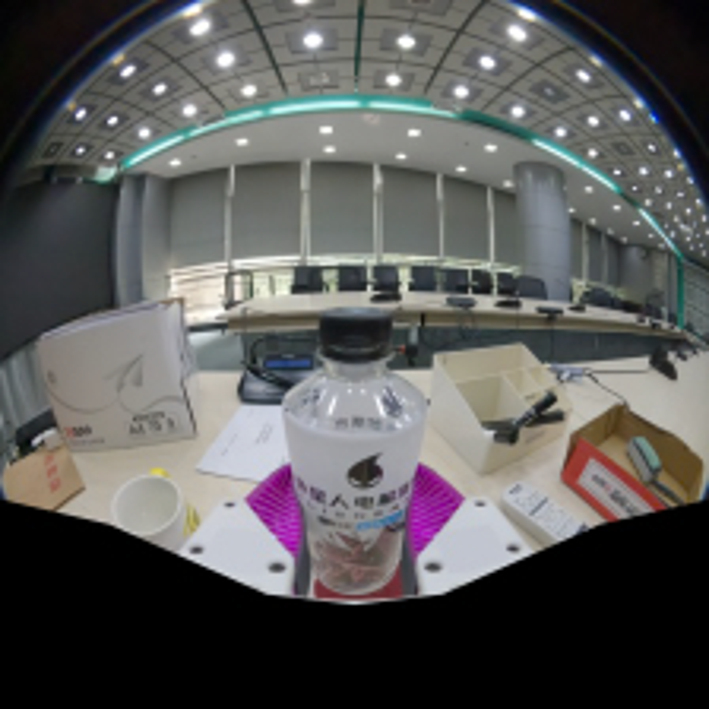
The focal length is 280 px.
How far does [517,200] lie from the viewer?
3.573 meters

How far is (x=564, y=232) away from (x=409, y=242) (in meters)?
2.984

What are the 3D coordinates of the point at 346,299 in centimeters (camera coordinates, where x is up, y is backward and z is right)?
(41.4, -210.0, -7.4)

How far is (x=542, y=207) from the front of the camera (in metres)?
3.124

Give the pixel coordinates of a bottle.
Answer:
[352,463]

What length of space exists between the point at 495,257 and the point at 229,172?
19.023 feet

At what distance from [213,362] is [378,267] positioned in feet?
10.676

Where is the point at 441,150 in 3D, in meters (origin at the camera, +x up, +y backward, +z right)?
(3.323, -3.448, 1.398)

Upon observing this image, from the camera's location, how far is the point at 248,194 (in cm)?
412.4

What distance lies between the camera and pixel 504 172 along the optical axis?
3846 mm

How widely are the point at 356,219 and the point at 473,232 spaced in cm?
254.7

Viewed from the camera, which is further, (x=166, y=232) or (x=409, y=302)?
(x=166, y=232)

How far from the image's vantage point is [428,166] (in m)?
4.302

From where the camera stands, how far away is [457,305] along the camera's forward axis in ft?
5.648

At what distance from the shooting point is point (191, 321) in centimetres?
457.7

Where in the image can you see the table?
(226, 495)

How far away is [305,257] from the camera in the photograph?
4.711 meters

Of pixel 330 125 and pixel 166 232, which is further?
pixel 166 232

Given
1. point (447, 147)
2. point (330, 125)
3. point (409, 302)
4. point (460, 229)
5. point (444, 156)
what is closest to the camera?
point (409, 302)
